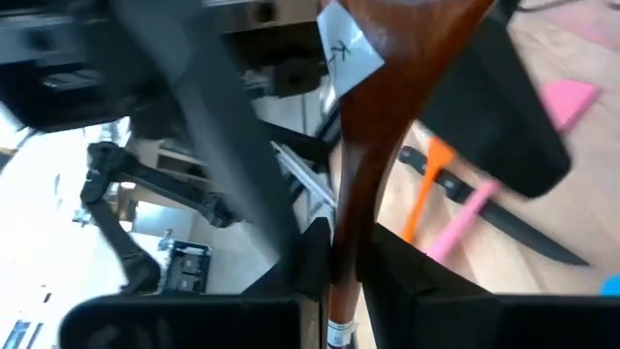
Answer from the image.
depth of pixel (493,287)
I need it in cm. 23.7 cm.
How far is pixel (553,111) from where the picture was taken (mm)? 226 mm.
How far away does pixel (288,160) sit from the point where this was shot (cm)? 53.0 cm.
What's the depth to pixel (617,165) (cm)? 18.7 cm.
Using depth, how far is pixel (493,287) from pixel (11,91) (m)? 0.293 m.
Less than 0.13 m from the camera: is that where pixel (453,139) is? Yes.
